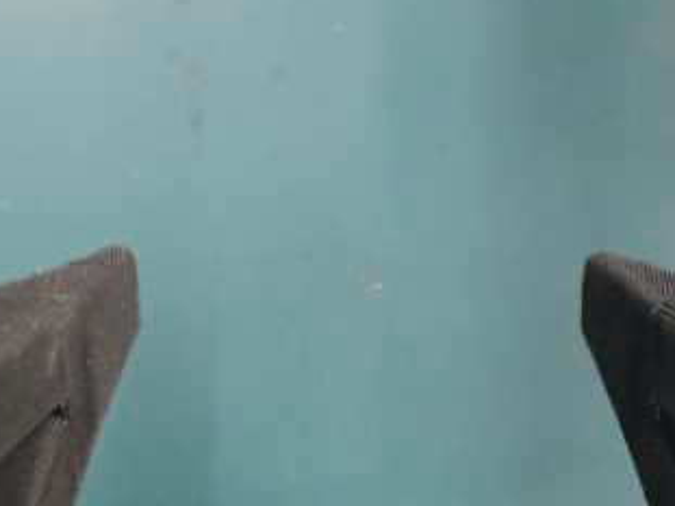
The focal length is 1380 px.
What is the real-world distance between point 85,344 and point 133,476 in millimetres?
79

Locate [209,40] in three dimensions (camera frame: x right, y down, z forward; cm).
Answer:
(-2.4, -3.9, 25.5)

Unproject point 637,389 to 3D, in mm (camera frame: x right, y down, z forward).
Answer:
(33, 15, 151)

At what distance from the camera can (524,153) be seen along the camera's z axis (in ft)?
0.818

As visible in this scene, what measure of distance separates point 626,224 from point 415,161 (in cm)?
3.9

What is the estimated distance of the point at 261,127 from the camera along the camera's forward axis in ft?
0.816

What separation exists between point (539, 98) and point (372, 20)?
34 millimetres

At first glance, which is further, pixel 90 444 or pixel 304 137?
pixel 304 137

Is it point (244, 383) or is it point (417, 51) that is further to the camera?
point (417, 51)

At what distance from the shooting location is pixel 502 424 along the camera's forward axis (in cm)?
23.1

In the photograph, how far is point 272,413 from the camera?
0.230 metres

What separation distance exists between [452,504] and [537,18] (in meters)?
0.094

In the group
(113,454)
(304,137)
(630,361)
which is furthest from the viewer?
(304,137)

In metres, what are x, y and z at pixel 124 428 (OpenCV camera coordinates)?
(-0.035, 0.029, 0.227)

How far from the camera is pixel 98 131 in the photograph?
0.247 meters

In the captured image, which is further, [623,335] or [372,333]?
[372,333]

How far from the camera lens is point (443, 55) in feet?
0.840

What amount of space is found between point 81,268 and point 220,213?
0.295ft

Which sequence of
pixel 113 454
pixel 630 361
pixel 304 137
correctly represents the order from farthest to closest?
pixel 304 137 > pixel 113 454 > pixel 630 361

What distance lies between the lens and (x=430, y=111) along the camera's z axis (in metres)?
0.252

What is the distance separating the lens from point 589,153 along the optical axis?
25.0 cm

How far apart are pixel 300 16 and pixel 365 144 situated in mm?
29

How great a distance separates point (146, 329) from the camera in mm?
234
